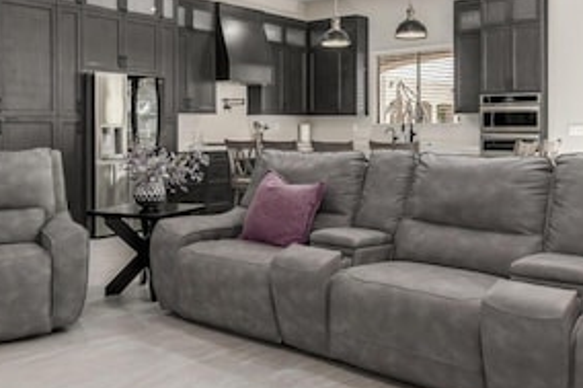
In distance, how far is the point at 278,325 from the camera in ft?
10.8

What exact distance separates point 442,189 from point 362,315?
818 mm

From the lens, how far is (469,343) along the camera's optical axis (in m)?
2.56

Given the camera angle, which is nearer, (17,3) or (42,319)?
(42,319)

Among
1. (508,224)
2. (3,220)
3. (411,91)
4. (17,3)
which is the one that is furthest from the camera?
(411,91)

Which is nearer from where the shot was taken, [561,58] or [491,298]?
[491,298]

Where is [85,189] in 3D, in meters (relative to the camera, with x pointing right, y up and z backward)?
(-2.10, 0.07, -6.48)

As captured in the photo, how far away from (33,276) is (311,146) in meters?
4.81

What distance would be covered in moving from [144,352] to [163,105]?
4.24 metres

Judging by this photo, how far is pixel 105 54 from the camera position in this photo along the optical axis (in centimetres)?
651

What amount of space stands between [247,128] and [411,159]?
5363mm

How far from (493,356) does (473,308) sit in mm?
194

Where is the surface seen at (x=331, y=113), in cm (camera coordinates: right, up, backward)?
(59, 118, -898)

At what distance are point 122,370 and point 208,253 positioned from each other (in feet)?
2.60

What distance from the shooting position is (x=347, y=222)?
144 inches

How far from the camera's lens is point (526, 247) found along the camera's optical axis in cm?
291

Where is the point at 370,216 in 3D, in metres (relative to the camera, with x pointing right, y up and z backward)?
(0.45, -0.12, -3.54)

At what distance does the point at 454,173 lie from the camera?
3.24 metres

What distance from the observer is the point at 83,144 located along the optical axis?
21.0ft

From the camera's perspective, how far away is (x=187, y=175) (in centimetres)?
461

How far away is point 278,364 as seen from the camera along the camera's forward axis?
3160mm

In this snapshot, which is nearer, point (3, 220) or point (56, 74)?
point (3, 220)

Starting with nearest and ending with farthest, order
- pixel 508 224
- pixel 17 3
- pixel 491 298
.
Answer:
pixel 491 298 → pixel 508 224 → pixel 17 3
